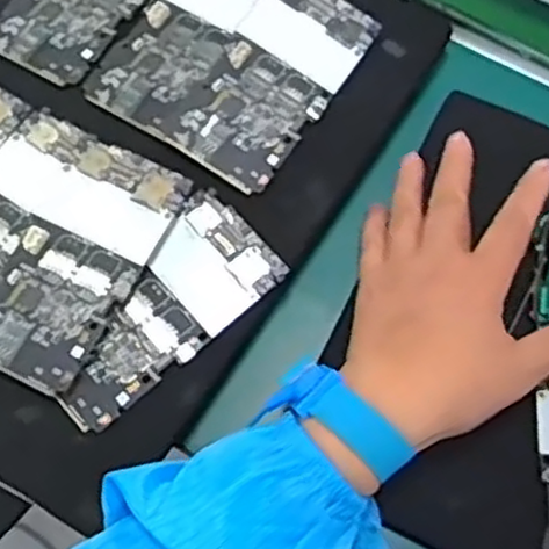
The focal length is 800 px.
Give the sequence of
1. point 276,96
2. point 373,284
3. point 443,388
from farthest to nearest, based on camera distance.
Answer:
point 276,96 → point 373,284 → point 443,388

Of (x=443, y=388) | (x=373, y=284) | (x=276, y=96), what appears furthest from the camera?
(x=276, y=96)

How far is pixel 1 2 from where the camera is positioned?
0.486 metres

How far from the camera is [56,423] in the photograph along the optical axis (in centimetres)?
39.8

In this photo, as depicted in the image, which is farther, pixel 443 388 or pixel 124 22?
pixel 124 22

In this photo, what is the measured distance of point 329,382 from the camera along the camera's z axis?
14.36 inches

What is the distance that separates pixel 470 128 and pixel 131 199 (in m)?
0.208

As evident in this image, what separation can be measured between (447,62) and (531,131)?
0.068 meters

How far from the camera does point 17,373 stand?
1.303ft

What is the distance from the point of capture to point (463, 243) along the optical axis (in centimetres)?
40.2

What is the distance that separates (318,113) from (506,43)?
141 millimetres

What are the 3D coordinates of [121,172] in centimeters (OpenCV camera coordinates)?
(-8.1, -5.4, 43.4)

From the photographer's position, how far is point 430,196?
42.7cm

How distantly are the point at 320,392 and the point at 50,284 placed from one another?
151 millimetres

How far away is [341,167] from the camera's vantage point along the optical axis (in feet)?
1.490

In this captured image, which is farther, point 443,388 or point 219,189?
point 219,189

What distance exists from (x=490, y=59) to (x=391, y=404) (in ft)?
0.839

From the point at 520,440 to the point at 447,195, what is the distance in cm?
13.2

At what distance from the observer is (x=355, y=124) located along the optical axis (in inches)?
18.14

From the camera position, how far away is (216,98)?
45.2 centimetres

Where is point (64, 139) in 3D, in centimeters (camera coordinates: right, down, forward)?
(-11.4, -7.3, 44.8)

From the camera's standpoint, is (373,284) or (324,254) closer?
(373,284)

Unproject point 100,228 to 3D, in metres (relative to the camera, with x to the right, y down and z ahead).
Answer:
(-0.090, -0.024, 0.424)
